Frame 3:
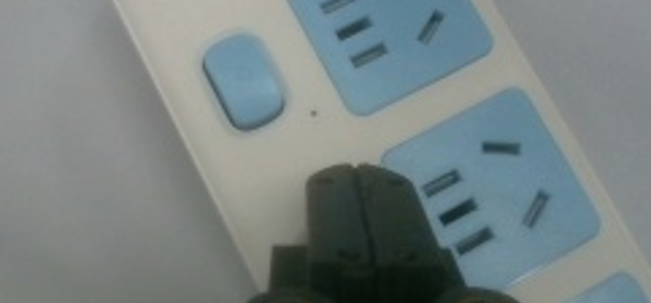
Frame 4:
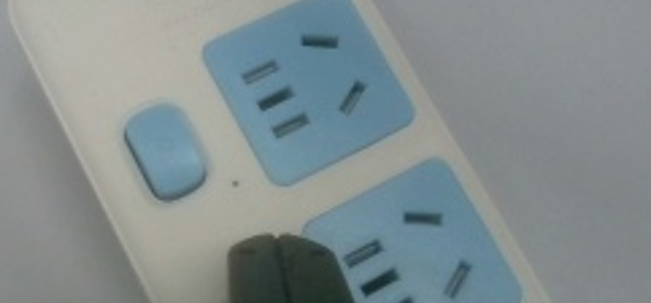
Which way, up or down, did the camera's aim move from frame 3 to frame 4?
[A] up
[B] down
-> A
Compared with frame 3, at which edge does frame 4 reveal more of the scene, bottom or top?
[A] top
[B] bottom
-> A
